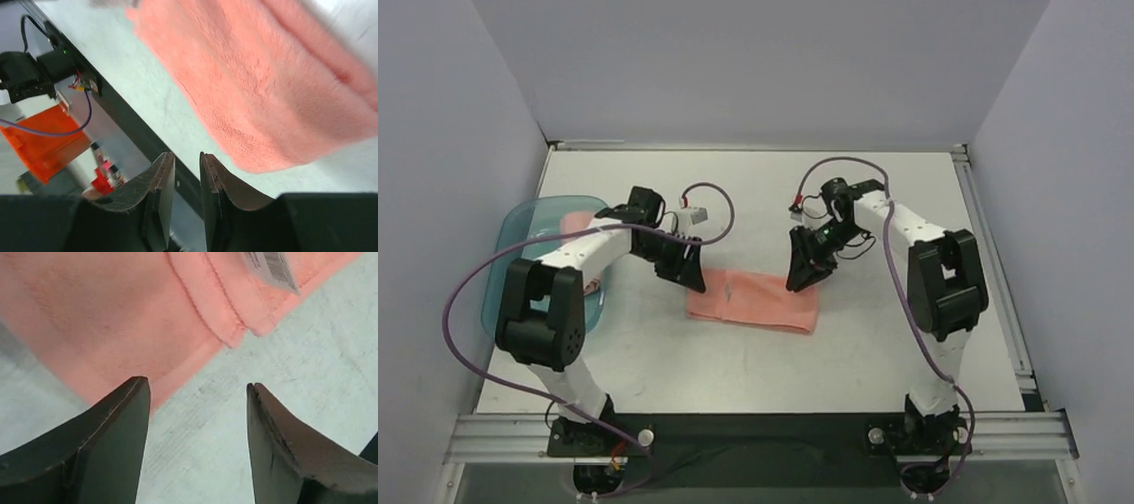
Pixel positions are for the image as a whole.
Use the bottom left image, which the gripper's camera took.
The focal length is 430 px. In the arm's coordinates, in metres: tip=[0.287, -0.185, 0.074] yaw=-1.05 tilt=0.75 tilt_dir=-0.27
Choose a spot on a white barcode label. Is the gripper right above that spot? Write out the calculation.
White barcode label: pixel (261, 255)
Spot straight below the gripper: (133, 339)
Error right in the picture: about 0.053 m
Error up in the picture: about 0.036 m
Picture right, in the arm's axes = (cos(yaw), sin(yaw)) = (cos(-1.05), sin(-1.05)) = (0.498, -0.867)
Picture up, in the arm's axes = (-sin(yaw), cos(yaw)) = (0.867, 0.498)
Move = error right * picture right + error up * picture up = 0.053 * (0.498, -0.867) + 0.036 * (0.867, 0.498) = (0.058, -0.028) m
Target = tip + move = (0.287, -0.185) + (0.058, -0.028) = (0.345, -0.213) m
Distance to move = sqrt(0.058^2 + (-0.028)^2) = 0.064 m
Lined up (within 0.02 m)? 0.064 >= 0.02, so no
